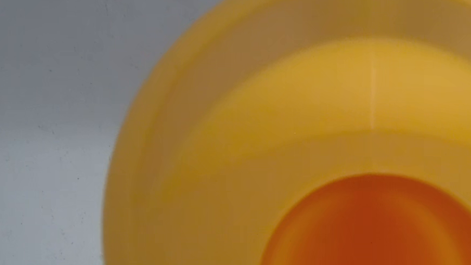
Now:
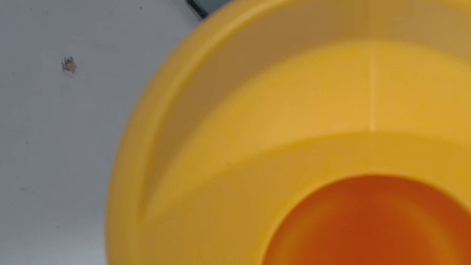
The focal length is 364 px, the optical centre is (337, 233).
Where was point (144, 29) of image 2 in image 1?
out of view
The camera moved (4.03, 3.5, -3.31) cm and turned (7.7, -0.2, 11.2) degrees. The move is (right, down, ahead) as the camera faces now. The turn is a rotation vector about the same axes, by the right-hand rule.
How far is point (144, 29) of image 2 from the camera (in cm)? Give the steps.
In image 1: out of view, so can't triangulate
Estimated depth ≈ 27.9 cm
